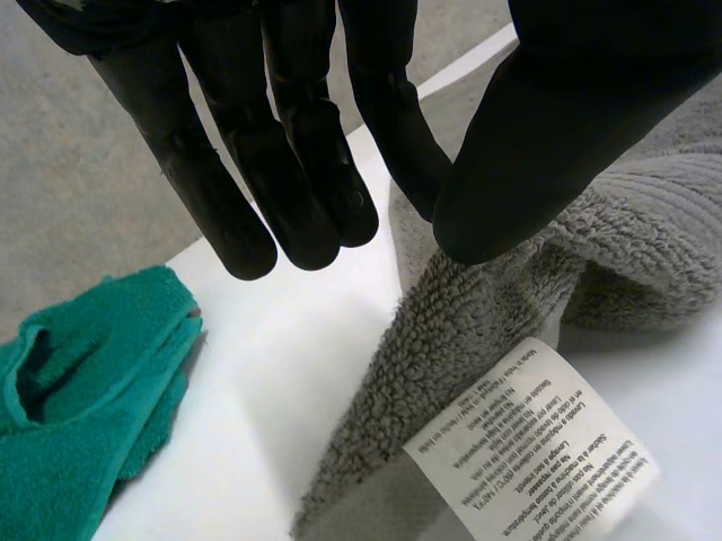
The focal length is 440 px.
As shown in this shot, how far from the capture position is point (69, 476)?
234 millimetres

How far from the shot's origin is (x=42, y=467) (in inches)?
9.20

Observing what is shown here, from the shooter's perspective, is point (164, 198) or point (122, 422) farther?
point (164, 198)

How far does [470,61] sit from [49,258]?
67.6cm

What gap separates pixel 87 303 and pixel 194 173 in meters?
0.276

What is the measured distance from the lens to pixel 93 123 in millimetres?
538

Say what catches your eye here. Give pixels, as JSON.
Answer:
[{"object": "label", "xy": [530, 445]}]

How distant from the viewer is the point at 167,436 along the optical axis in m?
0.265

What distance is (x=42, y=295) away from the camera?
0.563 m

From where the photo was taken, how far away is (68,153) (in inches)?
21.04

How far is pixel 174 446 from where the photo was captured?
258 millimetres

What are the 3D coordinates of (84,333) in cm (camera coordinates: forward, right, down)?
(31.3, -19.8, 4.2)

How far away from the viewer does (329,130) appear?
0.136m

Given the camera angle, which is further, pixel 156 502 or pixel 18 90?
pixel 18 90

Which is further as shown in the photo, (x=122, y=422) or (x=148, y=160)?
(x=148, y=160)

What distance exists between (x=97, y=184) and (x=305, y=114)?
1.750 ft

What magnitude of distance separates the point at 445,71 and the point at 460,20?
0.311 ft

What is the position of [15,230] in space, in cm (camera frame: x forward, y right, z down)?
(53.1, -42.0, -5.3)
